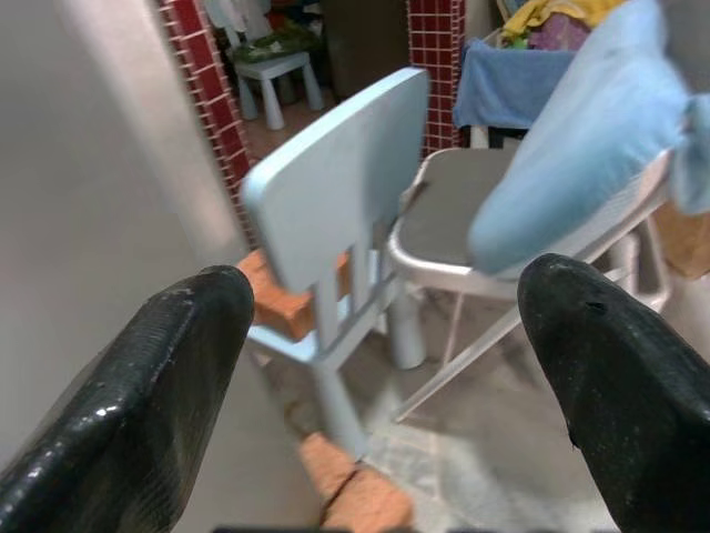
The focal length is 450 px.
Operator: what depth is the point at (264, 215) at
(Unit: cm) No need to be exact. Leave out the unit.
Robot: 44
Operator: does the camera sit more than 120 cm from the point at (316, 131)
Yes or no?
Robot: No
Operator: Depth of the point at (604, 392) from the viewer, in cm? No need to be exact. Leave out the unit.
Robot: 7
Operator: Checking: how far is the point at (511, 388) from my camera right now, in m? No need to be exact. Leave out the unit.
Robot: 0.90
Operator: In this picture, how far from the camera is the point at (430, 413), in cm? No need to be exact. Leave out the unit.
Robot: 89
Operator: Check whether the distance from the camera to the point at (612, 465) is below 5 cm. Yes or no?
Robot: No
